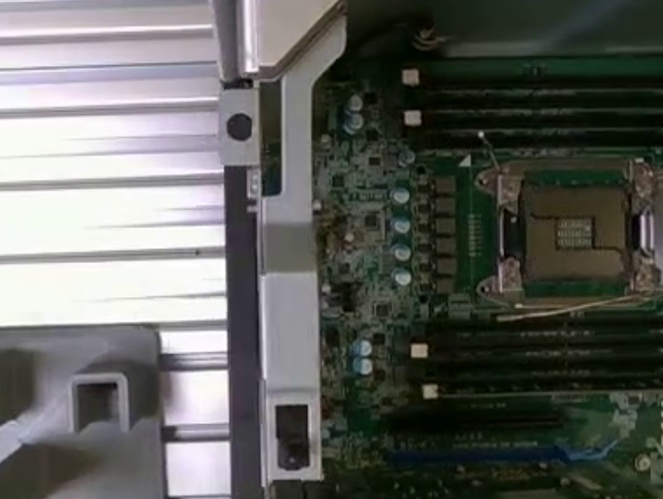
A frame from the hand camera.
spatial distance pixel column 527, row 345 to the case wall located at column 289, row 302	19.7 centimetres
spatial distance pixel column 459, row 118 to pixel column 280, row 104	16.7 centimetres
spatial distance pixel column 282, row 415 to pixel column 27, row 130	24.6 centimetres
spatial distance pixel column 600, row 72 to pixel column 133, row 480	32.6 centimetres
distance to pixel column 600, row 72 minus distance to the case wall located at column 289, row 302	17.2 centimetres
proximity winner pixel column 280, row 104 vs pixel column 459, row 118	Pixel column 280, row 104
